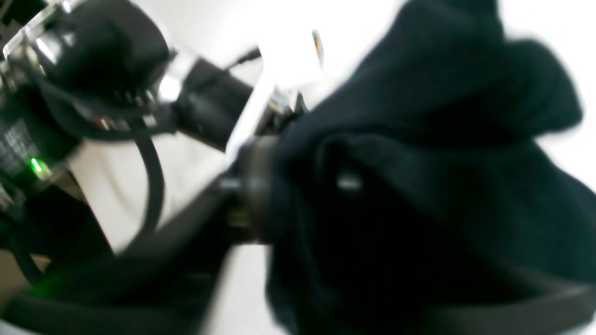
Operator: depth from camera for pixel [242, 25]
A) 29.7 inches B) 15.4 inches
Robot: B) 15.4 inches
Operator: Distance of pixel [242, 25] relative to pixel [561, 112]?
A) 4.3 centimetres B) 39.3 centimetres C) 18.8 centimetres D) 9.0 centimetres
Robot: B) 39.3 centimetres
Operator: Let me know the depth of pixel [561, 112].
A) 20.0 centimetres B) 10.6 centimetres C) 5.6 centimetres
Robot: A) 20.0 centimetres
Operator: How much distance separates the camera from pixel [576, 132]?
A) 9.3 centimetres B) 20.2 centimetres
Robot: B) 20.2 centimetres
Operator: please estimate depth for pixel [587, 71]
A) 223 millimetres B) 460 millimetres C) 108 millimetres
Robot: A) 223 millimetres
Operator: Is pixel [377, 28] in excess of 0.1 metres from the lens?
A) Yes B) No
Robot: A) Yes
